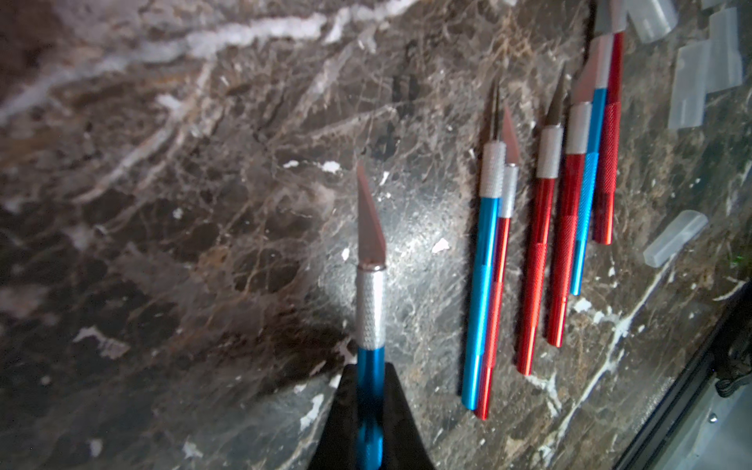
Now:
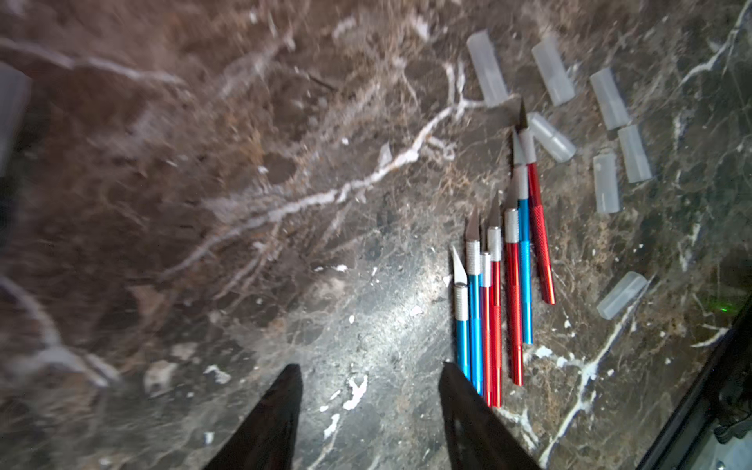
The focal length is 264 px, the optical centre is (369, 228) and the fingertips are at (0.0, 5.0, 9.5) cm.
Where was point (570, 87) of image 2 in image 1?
out of view
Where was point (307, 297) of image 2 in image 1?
[270, 212]
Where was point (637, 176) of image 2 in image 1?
[725, 81]
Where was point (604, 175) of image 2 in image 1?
[689, 74]
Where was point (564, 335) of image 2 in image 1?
[607, 285]
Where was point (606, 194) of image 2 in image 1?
[690, 100]
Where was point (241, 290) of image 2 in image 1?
[136, 189]
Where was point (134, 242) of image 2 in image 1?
out of view
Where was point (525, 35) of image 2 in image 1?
out of view
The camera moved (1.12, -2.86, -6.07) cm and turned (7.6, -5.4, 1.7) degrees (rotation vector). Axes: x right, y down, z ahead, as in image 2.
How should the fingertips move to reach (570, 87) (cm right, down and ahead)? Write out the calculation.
In image 1: out of view, so can't triangulate
Depth by eye ≈ 18.0 cm
Right of the camera ≈ 13.8 cm
Down from the camera ≈ -9.0 cm
From the fingertips = (right, down, depth) - fingertips = (13.8, -9.0, 18.0) - (0.0, 5.0, 9.5) = (13.8, -14.0, 8.5) cm
Between the fingers? no
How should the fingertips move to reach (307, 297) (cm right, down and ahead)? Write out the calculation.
In image 1: (270, 212)
Lens distortion: small, but non-square pixels can throw off triangulation
Depth by eye ≈ 14.8 cm
Right of the camera ≈ -3.4 cm
Down from the camera ≈ 3.6 cm
From the fingertips = (right, down, depth) - fingertips = (-3.4, 3.6, 14.8) - (0.0, 5.0, 9.5) = (-3.4, -1.4, 5.3) cm
Between the fingers? no
